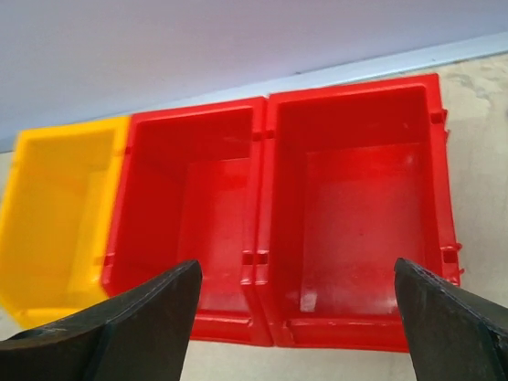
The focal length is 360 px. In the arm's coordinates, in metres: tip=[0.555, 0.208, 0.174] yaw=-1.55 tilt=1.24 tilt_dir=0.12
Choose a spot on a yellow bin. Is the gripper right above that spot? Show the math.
Yellow bin: pixel (58, 203)
Going straight down, the gripper lands at: (350, 310)
Gap right in the picture ≈ -0.273 m
Gap up in the picture ≈ 0.105 m
Picture right, in the arm's axes = (cos(yaw), sin(yaw)) = (cos(-1.55), sin(-1.55)) = (0.021, -1.000)
Picture up, in the arm's axes = (-sin(yaw), cos(yaw)) = (1.000, 0.021)
Move = gap right * picture right + gap up * picture up = -0.273 * (0.021, -1.000) + 0.105 * (1.000, 0.021) = (0.099, 0.275) m
Target = tip + move = (0.555, 0.208) + (0.099, 0.275) = (0.654, 0.483) m
Distance to move = sqrt(0.099^2 + 0.275^2) = 0.292 m
Lined up (within 0.02 m)? 0.292 >= 0.02, so no
